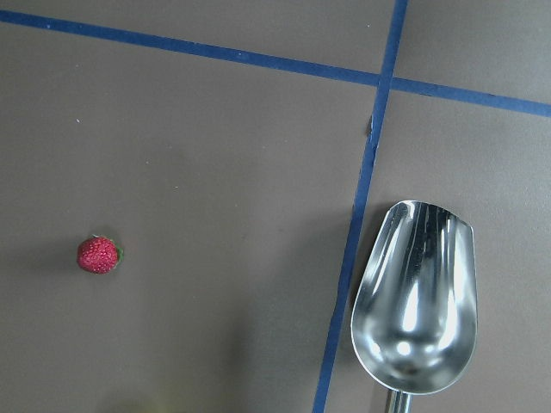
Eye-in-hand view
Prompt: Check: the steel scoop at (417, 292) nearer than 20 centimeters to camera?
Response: nope

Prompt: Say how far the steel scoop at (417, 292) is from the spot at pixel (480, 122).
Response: 15.0 centimeters

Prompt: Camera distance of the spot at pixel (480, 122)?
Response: 33.0 centimeters

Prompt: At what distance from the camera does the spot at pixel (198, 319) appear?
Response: 35.3 centimeters

